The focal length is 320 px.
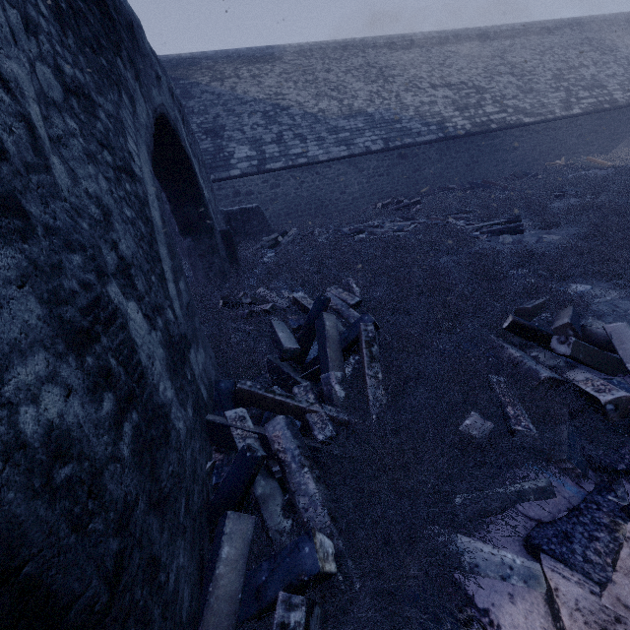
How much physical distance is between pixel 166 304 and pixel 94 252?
1073 mm

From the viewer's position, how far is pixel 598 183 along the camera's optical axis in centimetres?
1059

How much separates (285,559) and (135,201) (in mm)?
2752

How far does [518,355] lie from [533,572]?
1.98 m

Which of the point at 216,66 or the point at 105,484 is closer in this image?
the point at 105,484

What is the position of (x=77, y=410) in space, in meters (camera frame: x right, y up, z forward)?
(-0.85, -0.34, 1.13)

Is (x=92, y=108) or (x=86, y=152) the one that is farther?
(x=92, y=108)

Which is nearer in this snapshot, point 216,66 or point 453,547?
point 453,547

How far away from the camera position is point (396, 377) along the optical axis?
3.31 m

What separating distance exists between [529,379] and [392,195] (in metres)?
15.1

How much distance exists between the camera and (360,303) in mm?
5332

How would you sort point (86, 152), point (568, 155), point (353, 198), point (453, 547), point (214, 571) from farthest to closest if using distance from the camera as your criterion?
point (568, 155) → point (353, 198) → point (453, 547) → point (86, 152) → point (214, 571)

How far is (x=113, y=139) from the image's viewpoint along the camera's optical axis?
7.83ft

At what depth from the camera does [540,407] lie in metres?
2.79

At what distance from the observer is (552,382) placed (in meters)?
2.78

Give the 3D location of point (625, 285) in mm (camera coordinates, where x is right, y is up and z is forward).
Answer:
(4718, 441, 4785)

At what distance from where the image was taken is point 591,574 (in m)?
1.77

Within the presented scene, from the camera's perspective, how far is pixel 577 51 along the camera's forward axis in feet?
67.6

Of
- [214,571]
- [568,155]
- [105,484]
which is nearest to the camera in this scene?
[105,484]

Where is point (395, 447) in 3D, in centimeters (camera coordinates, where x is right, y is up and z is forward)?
(62, -102, 242)

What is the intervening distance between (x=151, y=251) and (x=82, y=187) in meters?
0.85

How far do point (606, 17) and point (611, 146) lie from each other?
40.4 feet

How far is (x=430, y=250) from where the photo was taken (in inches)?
315
